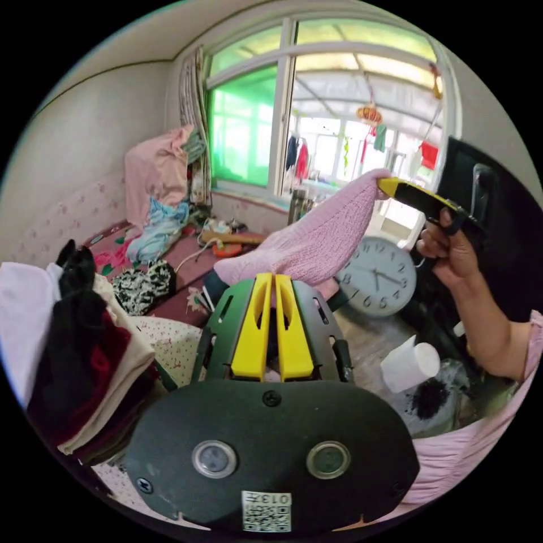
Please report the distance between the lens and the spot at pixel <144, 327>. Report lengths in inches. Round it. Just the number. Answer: 17
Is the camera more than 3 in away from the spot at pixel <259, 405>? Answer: No
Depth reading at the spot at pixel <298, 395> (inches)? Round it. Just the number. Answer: 2
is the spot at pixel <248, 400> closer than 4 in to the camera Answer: Yes
